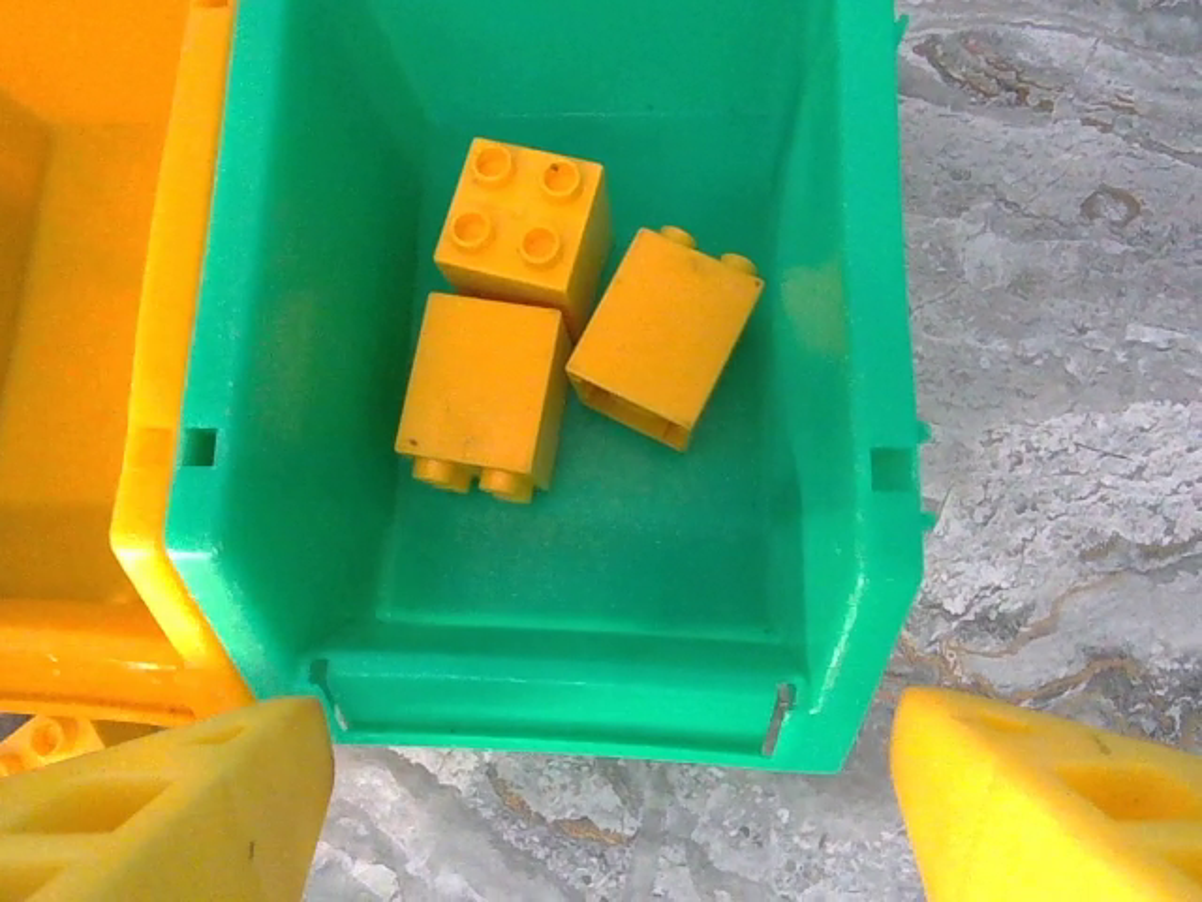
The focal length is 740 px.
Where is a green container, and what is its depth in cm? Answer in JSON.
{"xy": [673, 602], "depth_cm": 18.6}
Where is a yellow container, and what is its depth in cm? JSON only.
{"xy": [109, 85], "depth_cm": 20.3}
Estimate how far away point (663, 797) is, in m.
0.18
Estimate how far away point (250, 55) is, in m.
0.13
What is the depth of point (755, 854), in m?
0.18
